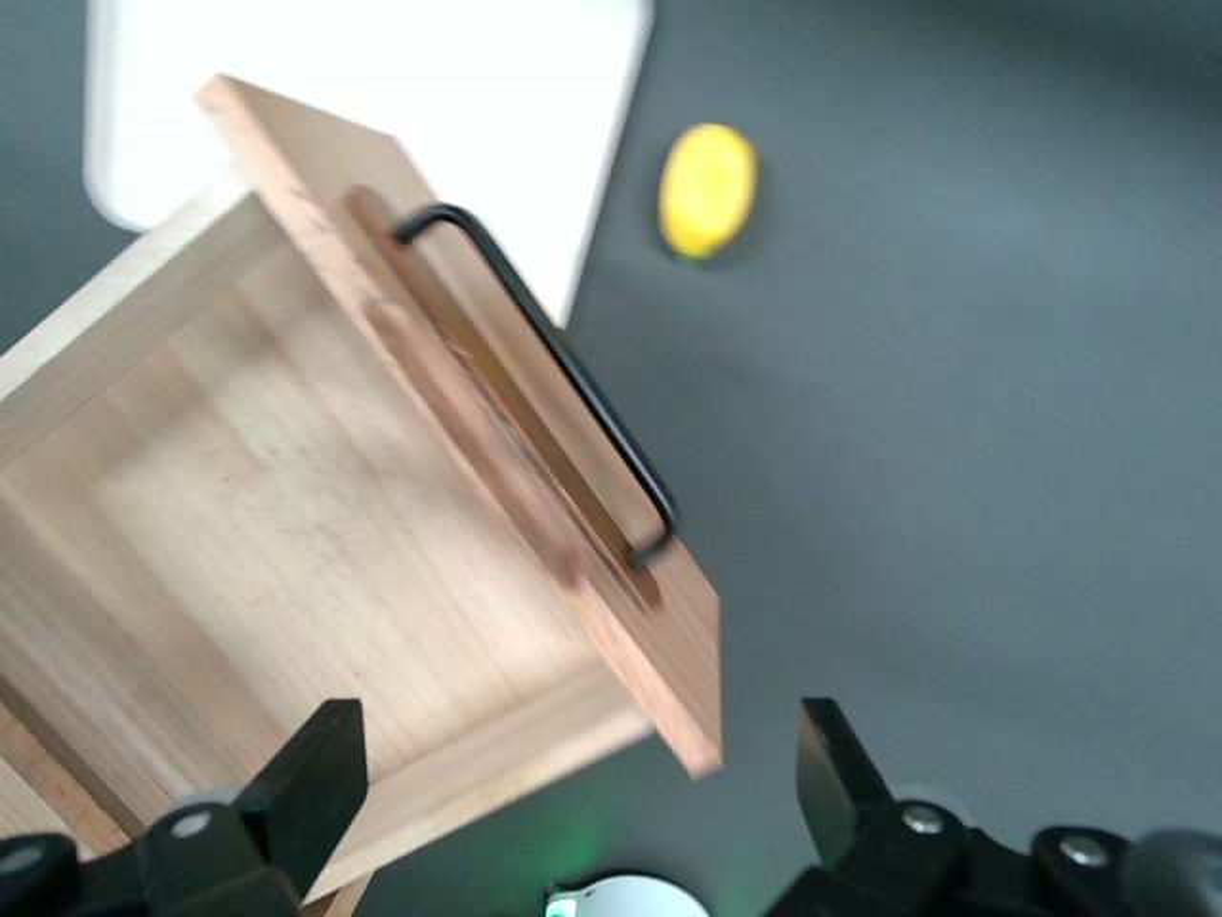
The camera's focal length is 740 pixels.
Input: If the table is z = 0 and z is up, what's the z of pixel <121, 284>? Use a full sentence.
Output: Pixel <121, 284> is 11.7 inches above the table.
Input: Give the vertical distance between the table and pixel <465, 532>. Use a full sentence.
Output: Pixel <465, 532> is 8.7 inches above the table.
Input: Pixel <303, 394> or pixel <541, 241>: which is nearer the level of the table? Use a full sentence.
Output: Of pixel <303, 394> and pixel <541, 241>, pixel <541, 241> is lower.
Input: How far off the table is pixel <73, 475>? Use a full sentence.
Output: Measured up from the table, pixel <73, 475> is at 9.4 inches.
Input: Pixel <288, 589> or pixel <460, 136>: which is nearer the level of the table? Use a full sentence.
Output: The one that's lower is pixel <460, 136>.
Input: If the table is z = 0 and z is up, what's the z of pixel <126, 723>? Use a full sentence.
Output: Pixel <126, 723> is 9.7 inches above the table.
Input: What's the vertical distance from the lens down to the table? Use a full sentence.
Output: The lens's height over the table is 21.5 inches.
